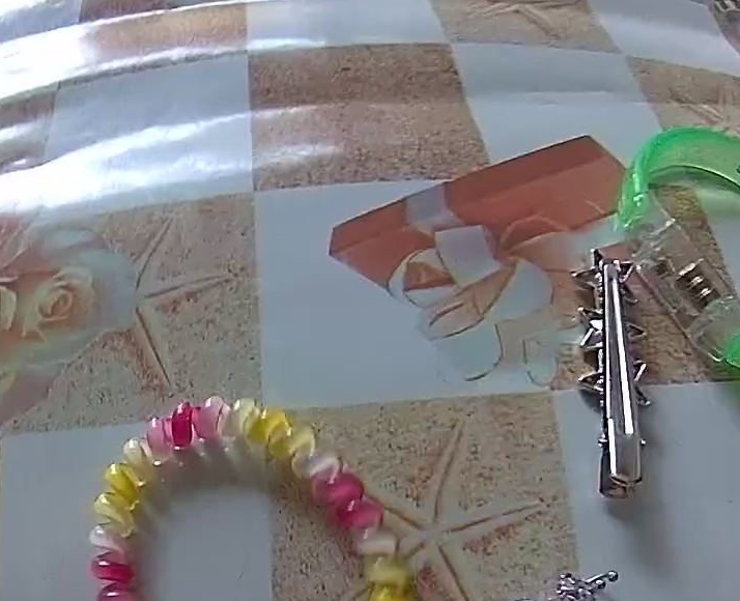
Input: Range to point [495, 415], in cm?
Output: approximately 14.1 centimetres
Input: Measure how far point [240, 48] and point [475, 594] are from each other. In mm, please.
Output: approximately 181 millimetres
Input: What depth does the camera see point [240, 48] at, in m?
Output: approximately 0.205 metres
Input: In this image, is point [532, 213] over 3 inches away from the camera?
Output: yep
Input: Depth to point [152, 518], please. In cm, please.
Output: approximately 12.5 centimetres
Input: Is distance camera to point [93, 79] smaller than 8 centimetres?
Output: nope
